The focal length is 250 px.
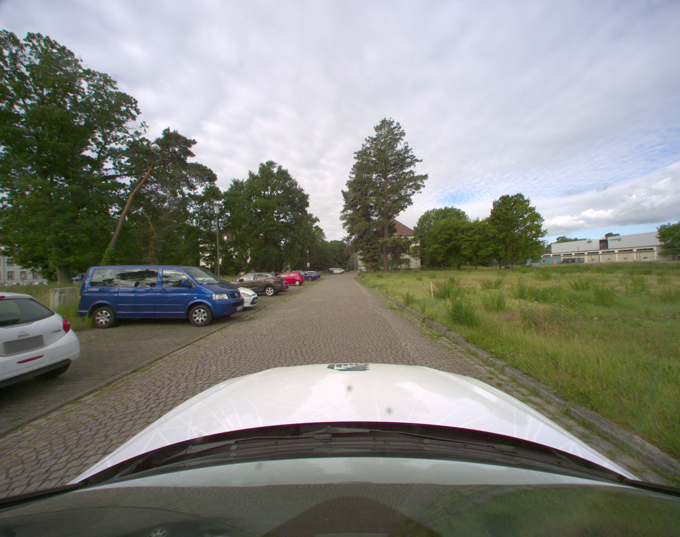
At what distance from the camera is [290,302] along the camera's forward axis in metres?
13.3

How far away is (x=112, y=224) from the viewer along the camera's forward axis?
30.3 metres

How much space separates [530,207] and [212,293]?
4479cm

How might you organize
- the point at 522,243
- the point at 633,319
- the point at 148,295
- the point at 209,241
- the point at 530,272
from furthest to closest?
the point at 209,241 > the point at 522,243 > the point at 530,272 > the point at 148,295 > the point at 633,319

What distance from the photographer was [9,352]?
3305 mm

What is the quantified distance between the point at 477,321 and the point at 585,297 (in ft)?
16.8

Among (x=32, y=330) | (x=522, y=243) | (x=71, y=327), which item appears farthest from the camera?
(x=522, y=243)

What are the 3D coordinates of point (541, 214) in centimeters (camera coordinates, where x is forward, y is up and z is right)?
(3563, 727, 2752)

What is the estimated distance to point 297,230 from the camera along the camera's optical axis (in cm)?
5723

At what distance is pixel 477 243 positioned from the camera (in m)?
45.9

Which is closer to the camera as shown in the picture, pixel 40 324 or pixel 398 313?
pixel 40 324

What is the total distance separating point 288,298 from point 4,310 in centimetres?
1196

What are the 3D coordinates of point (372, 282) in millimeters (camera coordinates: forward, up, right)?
(24584, -1478, 2655)

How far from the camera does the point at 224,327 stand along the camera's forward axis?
7886mm

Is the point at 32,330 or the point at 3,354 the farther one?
the point at 32,330

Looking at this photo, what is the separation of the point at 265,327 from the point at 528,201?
43079mm

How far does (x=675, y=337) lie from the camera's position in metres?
4.20

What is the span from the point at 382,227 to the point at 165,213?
115 ft

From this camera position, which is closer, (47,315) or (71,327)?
(47,315)

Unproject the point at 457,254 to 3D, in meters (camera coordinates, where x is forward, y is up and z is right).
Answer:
(52.35, 2.50, 23.30)

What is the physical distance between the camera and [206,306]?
8032mm

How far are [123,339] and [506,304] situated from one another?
11406 millimetres

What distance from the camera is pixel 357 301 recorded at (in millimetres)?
11942
